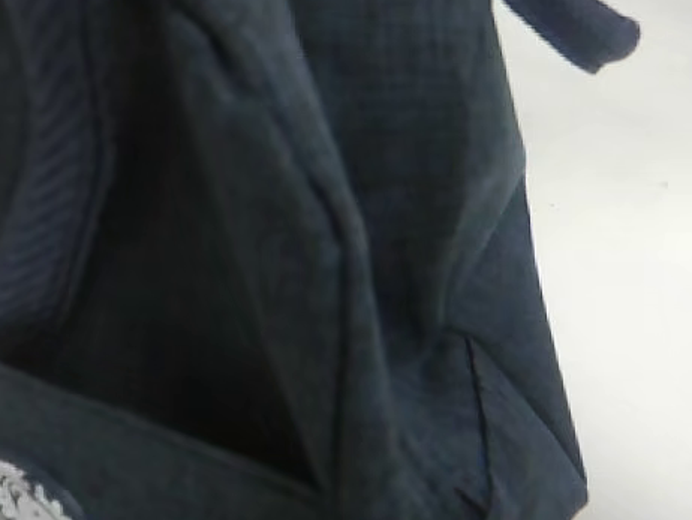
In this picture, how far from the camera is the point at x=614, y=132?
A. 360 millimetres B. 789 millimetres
A.
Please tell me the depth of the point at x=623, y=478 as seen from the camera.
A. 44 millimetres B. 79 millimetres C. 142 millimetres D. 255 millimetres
D.
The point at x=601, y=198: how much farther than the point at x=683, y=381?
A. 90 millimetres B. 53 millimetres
B.
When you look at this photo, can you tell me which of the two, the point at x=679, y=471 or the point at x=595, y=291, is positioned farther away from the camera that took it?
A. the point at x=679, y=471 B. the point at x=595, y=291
B.
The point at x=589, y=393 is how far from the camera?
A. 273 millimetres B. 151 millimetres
A.
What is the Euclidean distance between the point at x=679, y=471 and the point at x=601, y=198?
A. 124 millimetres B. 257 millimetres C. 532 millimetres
A.
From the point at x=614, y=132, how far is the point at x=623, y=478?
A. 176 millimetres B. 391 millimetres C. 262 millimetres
A.
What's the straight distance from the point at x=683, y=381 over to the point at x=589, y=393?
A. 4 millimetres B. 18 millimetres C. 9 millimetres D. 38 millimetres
D.
